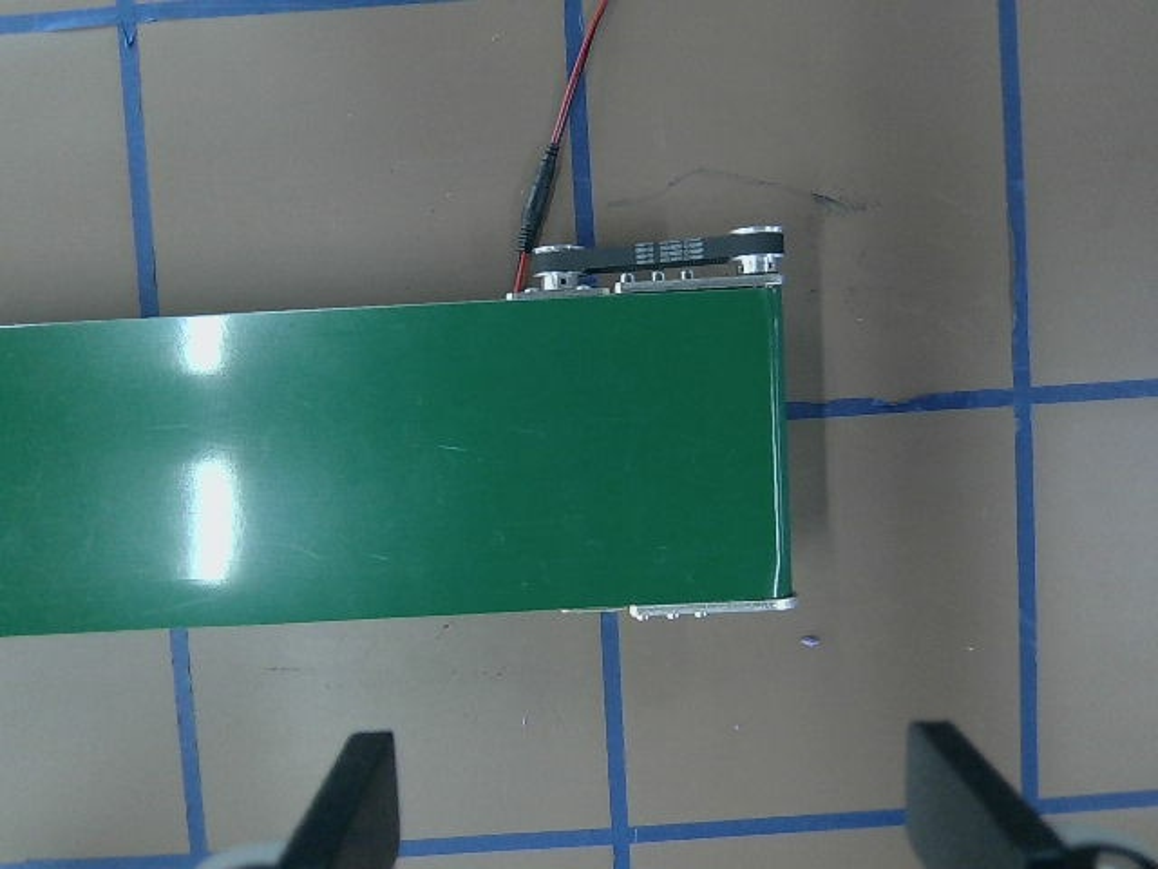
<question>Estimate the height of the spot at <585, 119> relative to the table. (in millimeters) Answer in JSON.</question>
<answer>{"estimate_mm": 0}</answer>
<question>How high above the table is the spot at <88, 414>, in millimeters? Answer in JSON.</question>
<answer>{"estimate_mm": 63}</answer>
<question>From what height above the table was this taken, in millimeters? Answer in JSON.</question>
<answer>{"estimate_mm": 466}</answer>
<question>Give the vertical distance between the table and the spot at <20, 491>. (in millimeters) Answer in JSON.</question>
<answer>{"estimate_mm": 64}</answer>
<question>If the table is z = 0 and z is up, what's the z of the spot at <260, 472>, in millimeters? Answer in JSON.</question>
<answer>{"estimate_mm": 64}</answer>
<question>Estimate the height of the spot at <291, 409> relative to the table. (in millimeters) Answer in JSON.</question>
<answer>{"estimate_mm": 64}</answer>
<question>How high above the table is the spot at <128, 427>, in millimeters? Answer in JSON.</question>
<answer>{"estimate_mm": 63}</answer>
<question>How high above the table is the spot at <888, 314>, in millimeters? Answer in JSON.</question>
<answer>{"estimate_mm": 0}</answer>
